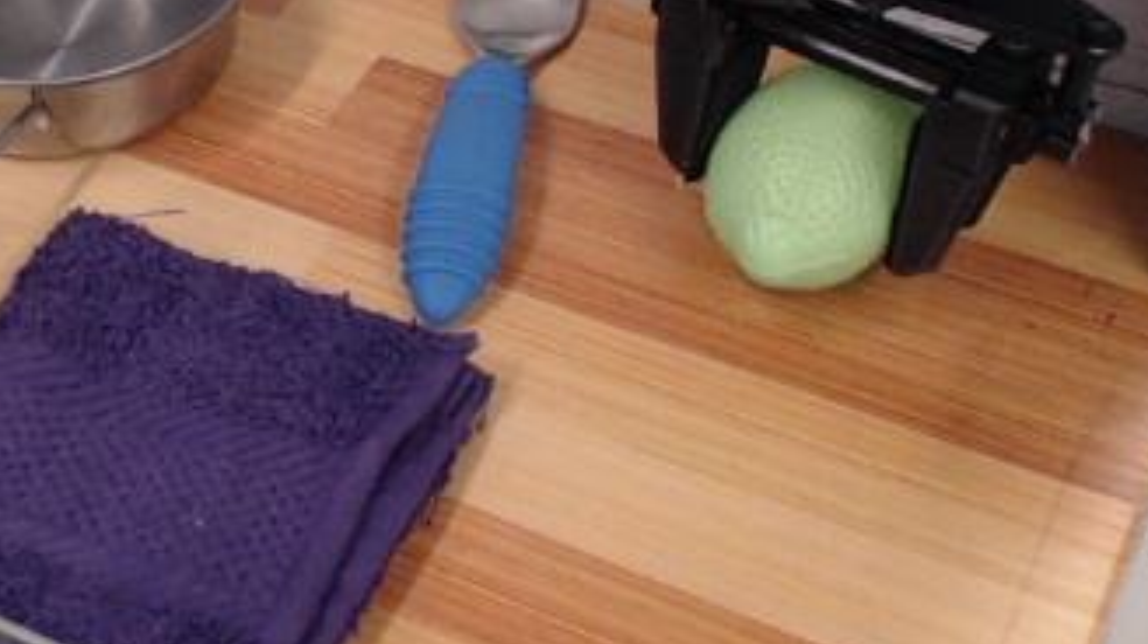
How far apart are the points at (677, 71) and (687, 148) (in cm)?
2.0
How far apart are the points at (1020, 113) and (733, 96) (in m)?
0.07
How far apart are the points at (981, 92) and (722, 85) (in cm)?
6.5
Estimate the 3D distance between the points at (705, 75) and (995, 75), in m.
0.06
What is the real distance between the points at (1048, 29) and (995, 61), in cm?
1.3
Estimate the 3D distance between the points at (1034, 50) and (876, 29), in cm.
3.2
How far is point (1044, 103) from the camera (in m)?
0.42
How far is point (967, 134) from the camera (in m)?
0.42
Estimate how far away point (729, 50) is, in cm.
46.4
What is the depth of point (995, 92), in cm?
42.1
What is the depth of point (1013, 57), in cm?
42.3
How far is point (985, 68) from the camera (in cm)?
42.5
